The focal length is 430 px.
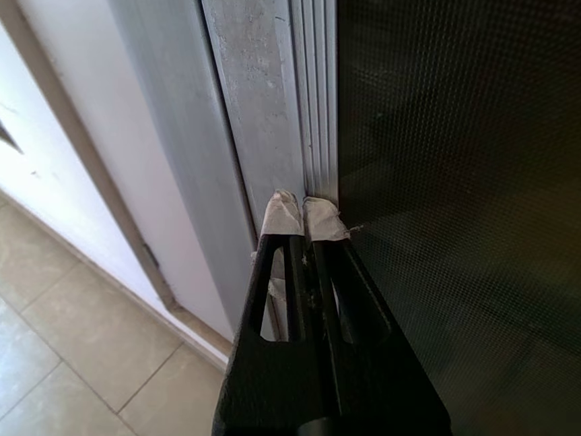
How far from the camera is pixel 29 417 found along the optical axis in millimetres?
1329

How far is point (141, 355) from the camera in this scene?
1.42 m

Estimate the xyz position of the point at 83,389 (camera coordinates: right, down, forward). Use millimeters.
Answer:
(-689, 568, 1371)

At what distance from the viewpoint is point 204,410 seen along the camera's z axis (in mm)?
1302

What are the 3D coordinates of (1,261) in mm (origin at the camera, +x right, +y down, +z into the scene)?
(-1199, 179, 1697)

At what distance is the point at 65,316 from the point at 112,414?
0.43 metres

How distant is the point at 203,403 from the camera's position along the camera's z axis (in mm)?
1314

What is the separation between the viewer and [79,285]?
1593 millimetres

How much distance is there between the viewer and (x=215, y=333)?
1.17 m

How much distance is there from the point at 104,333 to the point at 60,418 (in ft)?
0.97

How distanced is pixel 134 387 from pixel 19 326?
1.799 feet

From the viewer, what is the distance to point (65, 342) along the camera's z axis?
58.01 inches

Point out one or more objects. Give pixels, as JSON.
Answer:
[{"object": "dark tinted glass", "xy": [514, 202]}]

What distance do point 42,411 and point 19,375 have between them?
0.18 meters

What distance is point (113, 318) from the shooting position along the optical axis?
1509 millimetres
